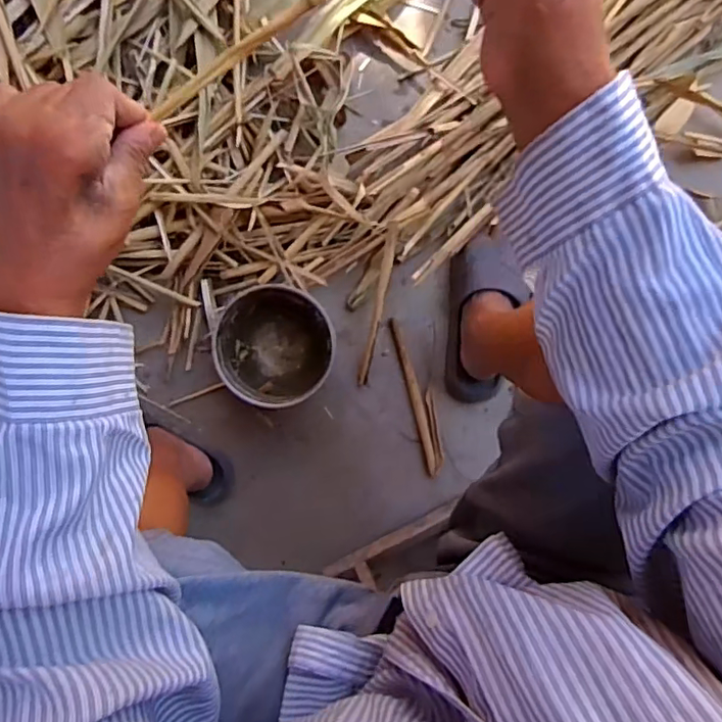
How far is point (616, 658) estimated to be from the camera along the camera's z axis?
0.259 m

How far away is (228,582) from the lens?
452 millimetres

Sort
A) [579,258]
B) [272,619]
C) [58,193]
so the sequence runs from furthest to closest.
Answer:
1. [272,619]
2. [579,258]
3. [58,193]

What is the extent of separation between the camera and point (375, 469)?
869mm

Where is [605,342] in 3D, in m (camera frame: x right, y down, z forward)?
(0.139, -0.010, 0.334)

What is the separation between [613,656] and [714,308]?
183 mm

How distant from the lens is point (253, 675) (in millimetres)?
438

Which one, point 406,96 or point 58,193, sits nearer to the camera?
point 58,193

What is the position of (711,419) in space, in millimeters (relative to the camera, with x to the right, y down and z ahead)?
(183, 31, 305)

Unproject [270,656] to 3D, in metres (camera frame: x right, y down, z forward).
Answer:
(-0.074, 0.238, 0.454)

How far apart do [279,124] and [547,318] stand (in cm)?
56.8

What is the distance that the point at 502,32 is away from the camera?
1.010ft

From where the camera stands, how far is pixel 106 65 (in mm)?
754

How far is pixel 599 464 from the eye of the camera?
14.26 inches

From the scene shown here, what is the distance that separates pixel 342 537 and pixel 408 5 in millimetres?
763

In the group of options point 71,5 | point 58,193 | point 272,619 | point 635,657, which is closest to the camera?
point 635,657

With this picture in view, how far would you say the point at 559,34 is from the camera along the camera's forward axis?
0.290 meters

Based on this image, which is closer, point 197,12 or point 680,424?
point 680,424

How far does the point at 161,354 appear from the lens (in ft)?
2.755

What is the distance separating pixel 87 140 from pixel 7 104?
54 millimetres

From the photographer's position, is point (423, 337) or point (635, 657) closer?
point (635, 657)

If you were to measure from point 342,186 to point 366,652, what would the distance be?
0.578m

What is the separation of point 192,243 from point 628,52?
0.669m
